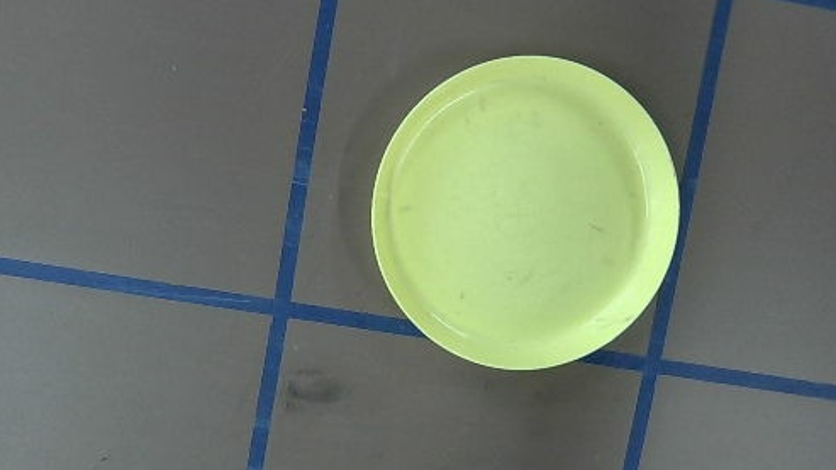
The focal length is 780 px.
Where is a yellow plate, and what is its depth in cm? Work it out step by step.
Pixel: (524, 195)
Edges: (524, 56), (524, 369)
Size in the image = 369 - 56 = 313 px
True size ≈ 18.4 cm
Distance from the camera = focal length × true size / size in the image = 780 × 18.4 / 313 = 45.9 cm
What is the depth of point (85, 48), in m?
0.454
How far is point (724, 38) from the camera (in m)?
0.474
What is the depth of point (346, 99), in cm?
46.5
